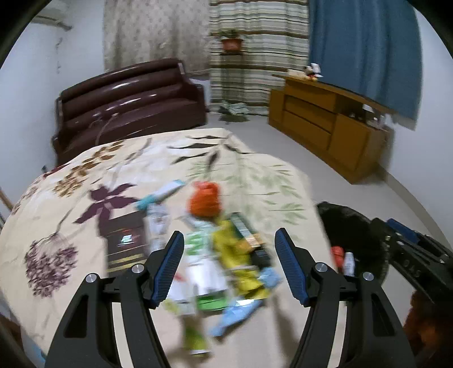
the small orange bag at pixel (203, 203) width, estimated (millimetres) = 35
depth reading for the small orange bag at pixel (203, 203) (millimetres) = 201
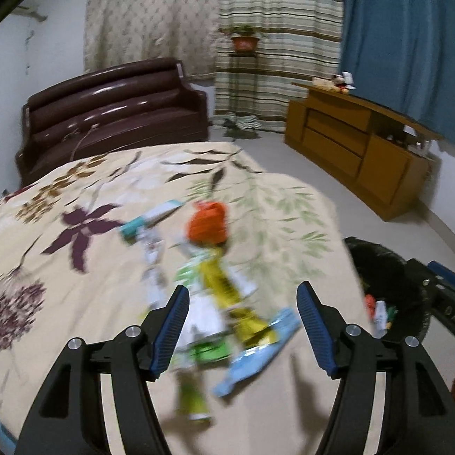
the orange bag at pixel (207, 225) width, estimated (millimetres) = 35
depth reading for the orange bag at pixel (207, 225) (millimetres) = 199
